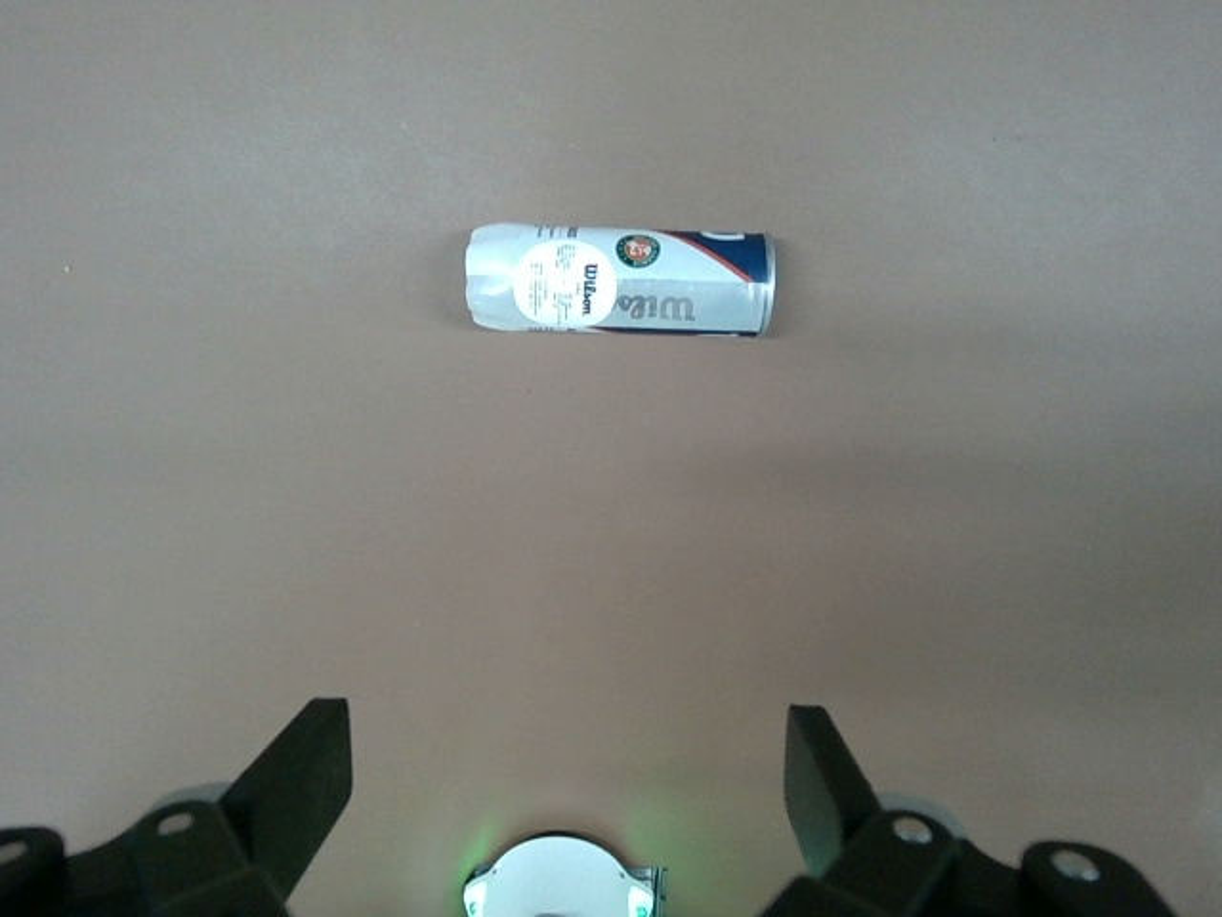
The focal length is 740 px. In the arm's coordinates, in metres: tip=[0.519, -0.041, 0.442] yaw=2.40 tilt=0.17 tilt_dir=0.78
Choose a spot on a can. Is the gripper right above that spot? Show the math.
Can: pixel (537, 277)
Where the gripper would land: (607, 401)
Gap right in the image ≈ -0.044 m
Gap up in the image ≈ 0.100 m
Image right, in the arm's axes = (cos(yaw), sin(yaw)) = (cos(2.40), sin(2.40)) = (-0.737, 0.675)
Image up, in the arm's axes = (-sin(yaw), cos(yaw)) = (-0.675, -0.737)
Move = gap right * image right + gap up * image up = -0.044 * (-0.737, 0.675) + 0.100 * (-0.675, -0.737) = (-0.035, -0.103) m
Goal = tip + move = (0.519, -0.041) + (-0.035, -0.103) = (0.484, -0.144) m
Length of the move = sqrt((-0.035)^2 + (-0.103)^2) = 0.109 m
Lined up (within 0.02 m)? 0.109 >= 0.02, so no
